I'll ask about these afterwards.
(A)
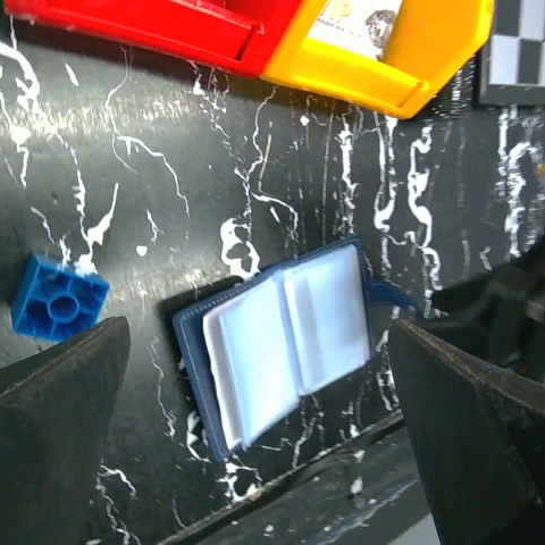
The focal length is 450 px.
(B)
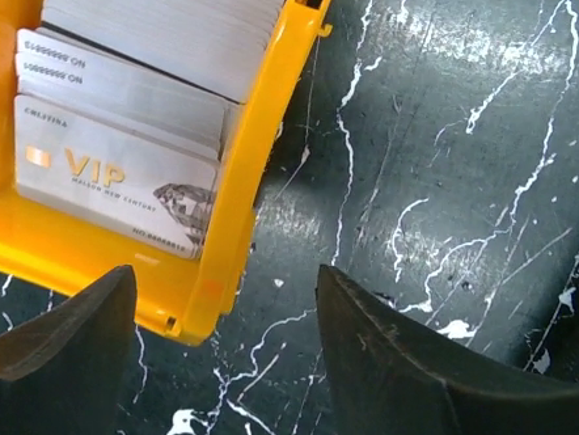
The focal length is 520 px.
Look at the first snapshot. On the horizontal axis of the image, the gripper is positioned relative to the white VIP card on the left.
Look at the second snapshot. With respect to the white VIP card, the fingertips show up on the right side of the frame.
